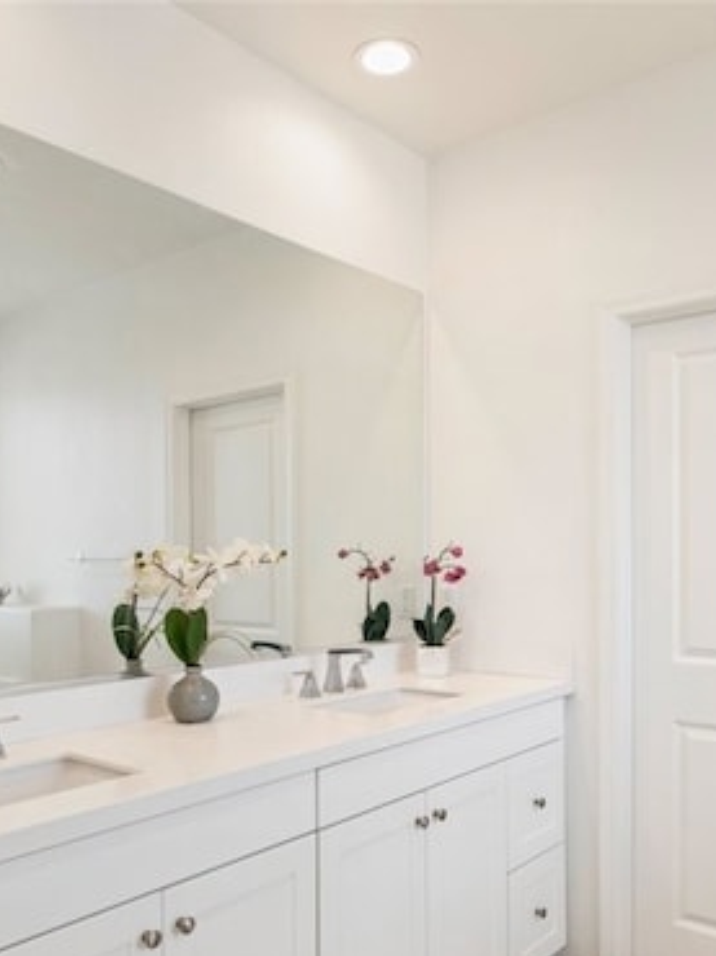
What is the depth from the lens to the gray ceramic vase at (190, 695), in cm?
202.0
